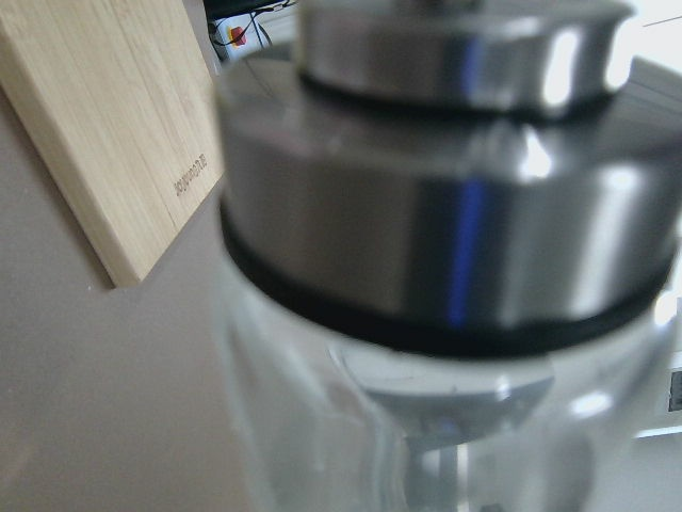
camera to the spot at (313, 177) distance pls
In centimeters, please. About 30.4 cm.
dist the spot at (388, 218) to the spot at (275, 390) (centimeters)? About 12.2 cm.
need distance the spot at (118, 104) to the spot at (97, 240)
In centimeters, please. About 8.9 cm.
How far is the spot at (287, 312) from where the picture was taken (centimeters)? About 30.4 cm.
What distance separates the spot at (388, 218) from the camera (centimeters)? About 29.9 cm.
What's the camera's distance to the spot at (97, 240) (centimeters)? About 27.4 cm.
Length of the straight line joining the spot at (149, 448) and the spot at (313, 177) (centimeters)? About 19.0 cm.
